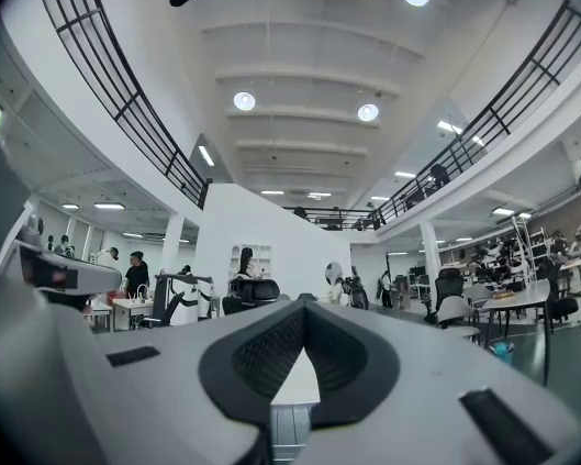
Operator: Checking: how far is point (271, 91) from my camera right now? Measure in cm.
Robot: 412.2 centimeters, roughly.
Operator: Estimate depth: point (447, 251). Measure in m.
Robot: The depth is 3.303 meters.
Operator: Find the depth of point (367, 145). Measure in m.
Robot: Its depth is about 6.016 meters.
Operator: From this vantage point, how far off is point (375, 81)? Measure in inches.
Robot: I'd say 132.5 inches.
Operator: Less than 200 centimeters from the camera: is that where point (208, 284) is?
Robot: Nope.
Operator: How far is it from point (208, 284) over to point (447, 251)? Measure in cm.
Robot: Around 595.4 centimeters, point to point.
